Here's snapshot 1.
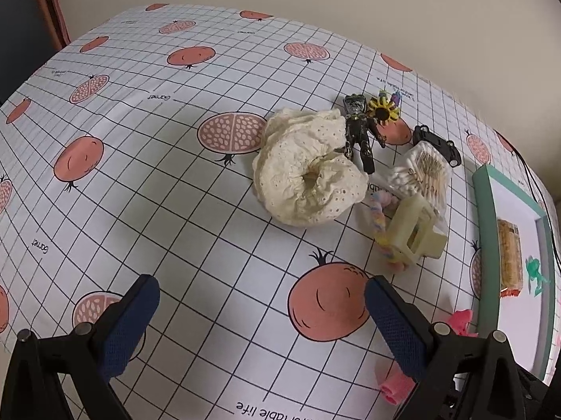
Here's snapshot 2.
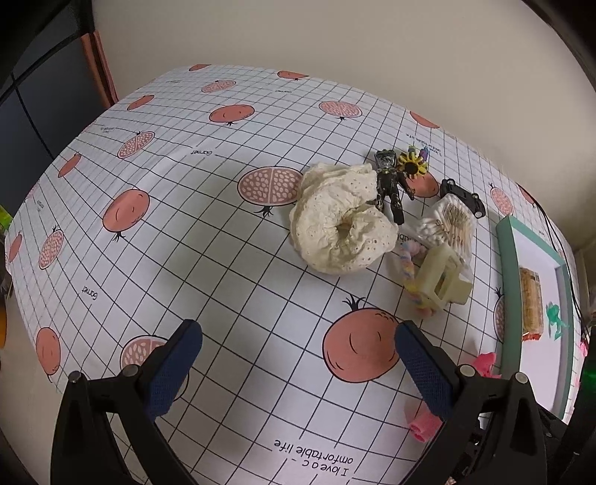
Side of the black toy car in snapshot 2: right.
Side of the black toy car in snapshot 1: right.
